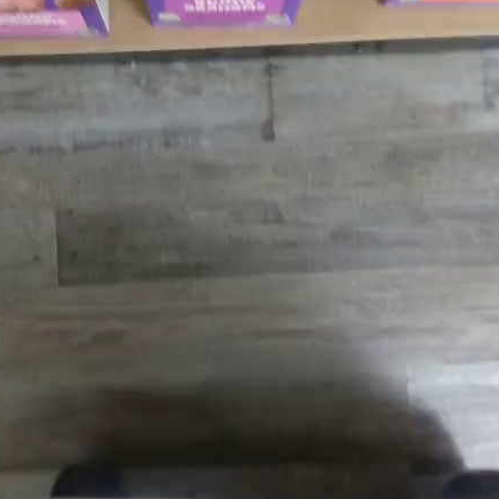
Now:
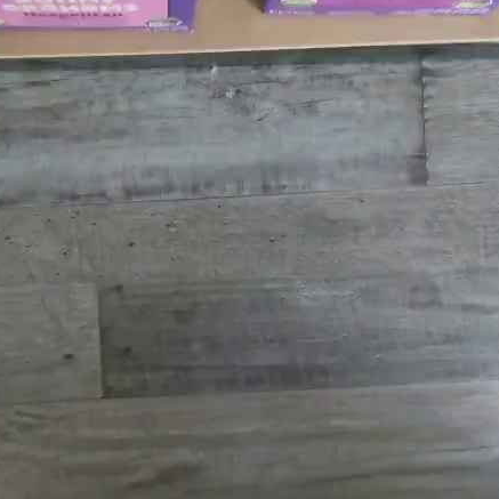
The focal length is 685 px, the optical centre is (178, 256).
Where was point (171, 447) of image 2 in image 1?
[104, 317]
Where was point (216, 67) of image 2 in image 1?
[134, 63]
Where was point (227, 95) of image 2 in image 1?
[141, 82]
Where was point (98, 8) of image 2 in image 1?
[43, 22]
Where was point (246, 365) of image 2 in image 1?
[154, 263]
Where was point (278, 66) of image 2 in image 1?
[175, 63]
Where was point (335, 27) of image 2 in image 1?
[198, 36]
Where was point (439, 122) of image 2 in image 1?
[282, 100]
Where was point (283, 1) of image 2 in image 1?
[160, 18]
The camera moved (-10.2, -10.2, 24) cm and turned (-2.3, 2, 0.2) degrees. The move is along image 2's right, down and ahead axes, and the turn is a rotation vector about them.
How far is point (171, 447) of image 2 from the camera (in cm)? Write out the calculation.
Same point in image 1: (104, 317)
Lens distortion: small
Corrected for the turn = (104, 317) rotated by (2.3, -2, -0.2) degrees = (80, 290)
Shift in y = 290 − 447 = -157 px
Pixels from centre = 290 − 256 = 34 px
Depth = (focal length × move down − pixels from centre × move ahead) ÷ shift = (685 × (-10.2) − 34 × 24) ÷ (-157) = (-6987 − 816) ÷ (-157) = -7803 ÷ (-157) = 49.7 cm
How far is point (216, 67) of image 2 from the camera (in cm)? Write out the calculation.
Same point in image 1: (134, 63)
Lens distortion: small
Corrected for the turn = (134, 63) rotated by (2.3, -2, -0.2) degrees = (109, 33)
Shift in x = 109 − 216 = -107 px
Pixels from centre = 109 − 178 = -69 px
Depth = (focal length × move right − pixels from centre × move ahead) ÷ shift = (685 × (-10.2) − (-69) × 24) ÷ (-107) = (-6987 − (-1656)) ÷ (-107) = -5331 ÷ (-107) = 49.8 cm
